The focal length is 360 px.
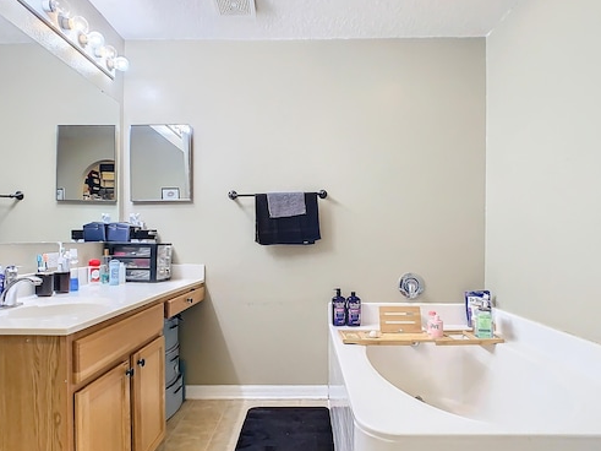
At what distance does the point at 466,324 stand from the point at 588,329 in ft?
2.73

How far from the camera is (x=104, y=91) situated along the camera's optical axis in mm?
2223

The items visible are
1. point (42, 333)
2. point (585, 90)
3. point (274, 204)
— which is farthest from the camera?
point (274, 204)

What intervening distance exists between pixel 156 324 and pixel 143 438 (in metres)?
0.48

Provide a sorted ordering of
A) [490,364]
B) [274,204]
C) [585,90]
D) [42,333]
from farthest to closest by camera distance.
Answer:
1. [274,204]
2. [490,364]
3. [585,90]
4. [42,333]

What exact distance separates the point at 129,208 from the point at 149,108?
0.68m

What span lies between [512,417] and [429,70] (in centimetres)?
203

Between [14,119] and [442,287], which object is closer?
[14,119]

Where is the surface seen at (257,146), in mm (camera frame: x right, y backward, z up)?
(-285, -2403, 517)

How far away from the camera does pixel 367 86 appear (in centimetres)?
241

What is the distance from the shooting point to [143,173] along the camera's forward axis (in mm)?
2385

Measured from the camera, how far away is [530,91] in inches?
73.7

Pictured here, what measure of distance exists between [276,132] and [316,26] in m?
0.67

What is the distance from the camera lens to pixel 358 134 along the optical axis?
2.40 m

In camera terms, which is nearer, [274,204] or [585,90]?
[585,90]

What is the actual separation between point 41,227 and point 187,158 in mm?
947

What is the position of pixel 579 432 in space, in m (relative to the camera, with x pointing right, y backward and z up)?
(0.73, -0.94, -0.54)

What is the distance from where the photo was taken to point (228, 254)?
2.38m

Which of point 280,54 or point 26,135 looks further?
point 280,54

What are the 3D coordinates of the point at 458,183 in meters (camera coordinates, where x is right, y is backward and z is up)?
(1.02, -2.37, 0.27)

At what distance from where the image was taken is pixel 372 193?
238cm

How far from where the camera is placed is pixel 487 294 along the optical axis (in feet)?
7.04

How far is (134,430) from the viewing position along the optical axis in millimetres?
1436
